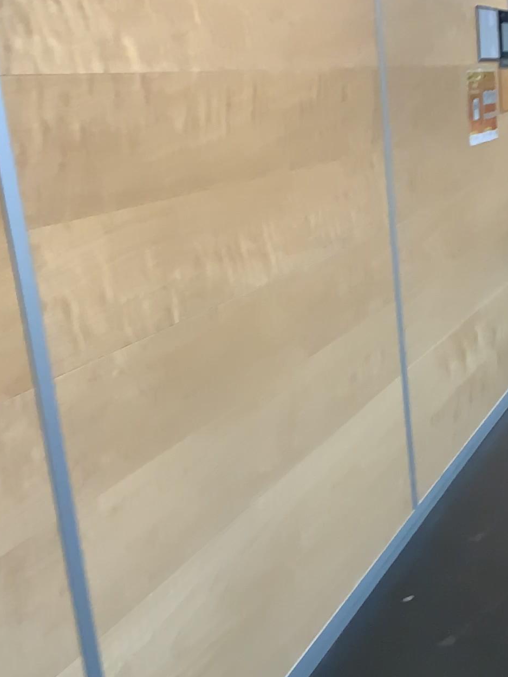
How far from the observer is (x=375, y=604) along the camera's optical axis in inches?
102

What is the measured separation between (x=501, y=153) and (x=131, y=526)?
306cm

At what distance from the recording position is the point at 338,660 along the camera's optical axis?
235cm

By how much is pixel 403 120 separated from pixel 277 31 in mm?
896

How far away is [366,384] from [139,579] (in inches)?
45.9

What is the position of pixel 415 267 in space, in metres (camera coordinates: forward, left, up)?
(3.03, -0.57, 0.25)

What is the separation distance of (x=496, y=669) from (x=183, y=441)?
109 centimetres

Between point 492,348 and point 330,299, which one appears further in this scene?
point 492,348

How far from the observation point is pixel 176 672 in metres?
1.81

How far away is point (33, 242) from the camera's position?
140 cm

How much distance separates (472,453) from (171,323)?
7.27 feet

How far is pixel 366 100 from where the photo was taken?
2.60 m

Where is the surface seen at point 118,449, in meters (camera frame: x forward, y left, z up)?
(1.63, 0.25, -0.21)

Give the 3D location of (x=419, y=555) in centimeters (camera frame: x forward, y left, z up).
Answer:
(286, -54, -71)

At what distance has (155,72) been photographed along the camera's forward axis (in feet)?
5.54

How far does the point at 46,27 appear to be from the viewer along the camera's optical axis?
1411mm

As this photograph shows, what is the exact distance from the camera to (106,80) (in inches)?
61.4

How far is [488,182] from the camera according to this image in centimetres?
389

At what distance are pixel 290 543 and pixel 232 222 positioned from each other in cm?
86
